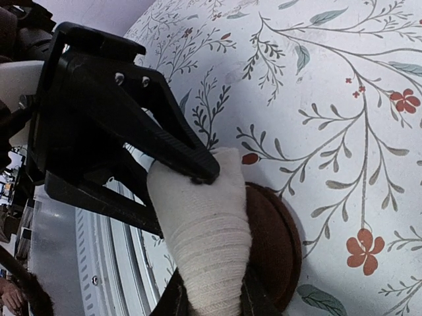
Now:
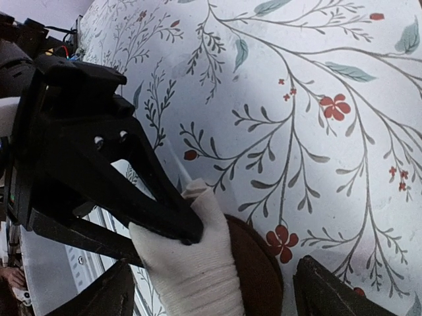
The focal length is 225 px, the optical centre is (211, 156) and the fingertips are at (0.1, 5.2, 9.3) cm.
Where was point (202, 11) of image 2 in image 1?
[255, 24]
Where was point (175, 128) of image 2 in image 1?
[230, 132]
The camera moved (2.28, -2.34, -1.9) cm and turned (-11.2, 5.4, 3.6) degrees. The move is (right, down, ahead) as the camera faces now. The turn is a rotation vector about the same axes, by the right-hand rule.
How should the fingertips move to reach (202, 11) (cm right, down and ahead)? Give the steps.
Match in image 1: (255, 24)
Lens distortion: large, but it has little effect on this depth
With the camera's turn undone = (255, 24) rotated by (11.2, -5.4, -3.6) degrees = (227, -44)
Shift in y = -44 - 11 = -55 px
Pixels from centre = -44 - 156 = -200 px
Depth = (focal length * move down - pixels from centre * move ahead) / shift = (225 * (-2.34) - (-200) * (-1.9)) / (-55) = (-526.5 - 380) / (-55) = -906.5 / (-55) = 16.5 cm
Right of the camera ~ -0.8 cm
Down from the camera ~ -12.4 cm
Offset = (right, down, depth) - fingertips = (-0.8, -12.4, 16.5) - (0.1, 5.2, 9.3) = (-0.9, -17.6, 7.2) cm
Between the fingers? no
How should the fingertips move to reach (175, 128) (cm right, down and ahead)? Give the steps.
Match in image 1: (230, 132)
Lens distortion: small
With the camera's turn undone = (230, 132) rotated by (11.2, -5.4, -3.6) degrees = (206, 86)
Shift in y = 86 - 128 = -42 px
Pixels from centre = 86 - 156 = -70 px
Depth = (focal length * move down - pixels from centre * move ahead) / shift = (225 * (-2.34) - (-70) * (-1.9)) / (-42) = (-526.5 - 133) / (-42) = -659.5 / (-42) = 15.7 cm
Right of the camera = (x - centre x) * depth / focal length = (175 - 211) * 15.7 / 225 = -2.5 cm
Down from the camera = (y - centre y) * depth / focal length = (128 - 156) * 15.7 / 225 = -2.0 cm
Offset = (right, down, depth) - fingertips = (-2.5, -2.0, 15.7) - (0.1, 5.2, 9.3) = (-2.6, -7.2, 6.4) cm
Between the fingers? no
